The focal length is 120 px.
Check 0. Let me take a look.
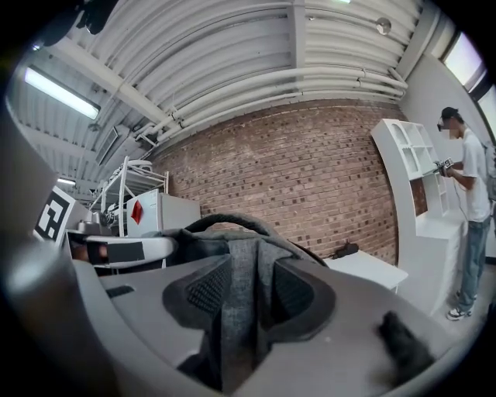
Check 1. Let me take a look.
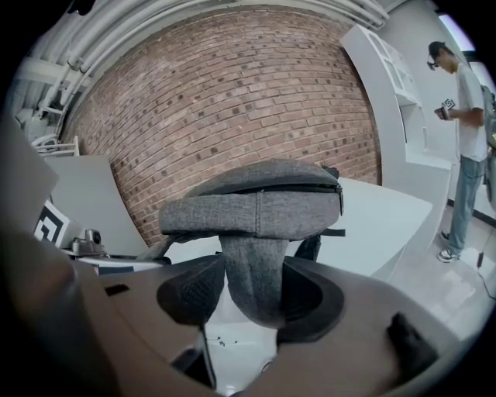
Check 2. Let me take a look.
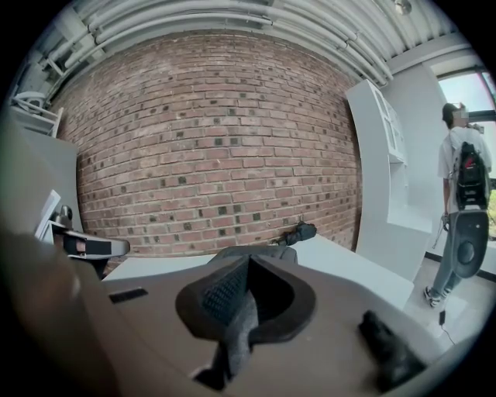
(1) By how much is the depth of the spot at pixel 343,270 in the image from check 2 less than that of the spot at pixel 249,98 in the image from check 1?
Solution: 22.4 cm.
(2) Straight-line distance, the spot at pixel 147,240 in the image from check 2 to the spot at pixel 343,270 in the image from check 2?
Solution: 95.4 cm.
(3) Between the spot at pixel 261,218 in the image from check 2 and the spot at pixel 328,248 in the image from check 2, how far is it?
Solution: 39.4 cm.
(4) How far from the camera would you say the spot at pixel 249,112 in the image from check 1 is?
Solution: 59.6 cm.
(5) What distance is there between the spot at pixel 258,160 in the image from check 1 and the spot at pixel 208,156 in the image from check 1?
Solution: 30.3 cm.
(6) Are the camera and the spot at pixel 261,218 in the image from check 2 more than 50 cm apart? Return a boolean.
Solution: True
